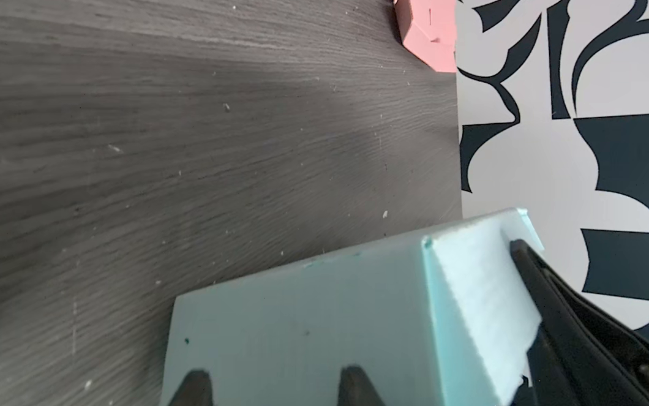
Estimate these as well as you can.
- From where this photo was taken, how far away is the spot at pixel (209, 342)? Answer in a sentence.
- The camera depth at the spot at pixel (209, 342) is 143 millimeters.
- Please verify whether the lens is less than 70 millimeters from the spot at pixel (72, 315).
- No.
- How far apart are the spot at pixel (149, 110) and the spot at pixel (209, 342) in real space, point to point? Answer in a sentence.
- The distance separating the spot at pixel (149, 110) and the spot at pixel (209, 342) is roughly 80 millimeters.
